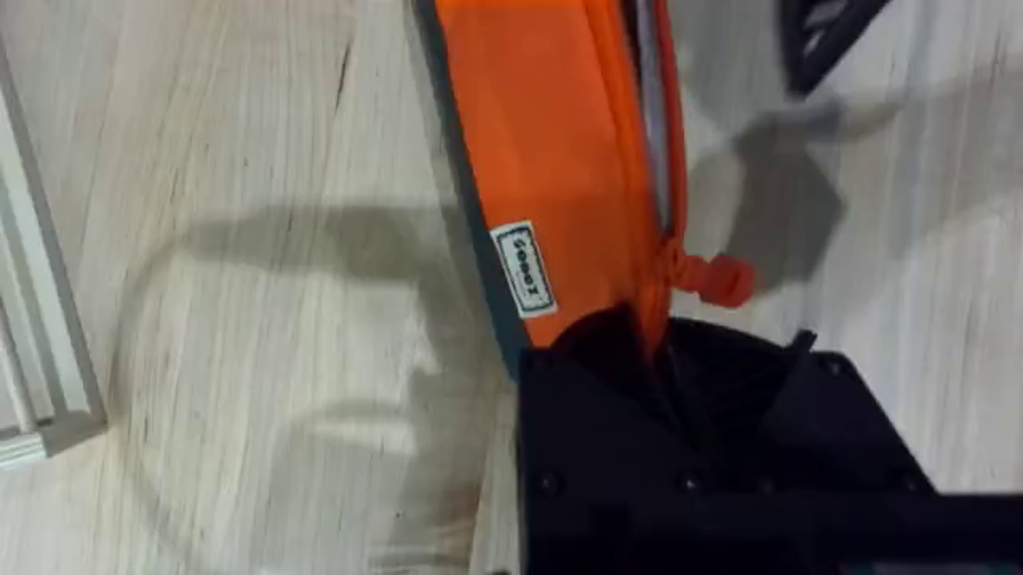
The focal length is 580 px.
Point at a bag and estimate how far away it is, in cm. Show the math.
Position in the image: (558, 176)
Opposite edges: (479, 197), (683, 132)
Size in pixels = sqrt((683 - 479)**2 + (197 - 132)**2) = 214 px
True size ~ 7.3 cm
Depth = focal length * true size / size in pixels = 580 * 7.3 / 214 = 19.8 cm
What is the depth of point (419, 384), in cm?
26.7
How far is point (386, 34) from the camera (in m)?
0.266
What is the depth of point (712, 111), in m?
0.292
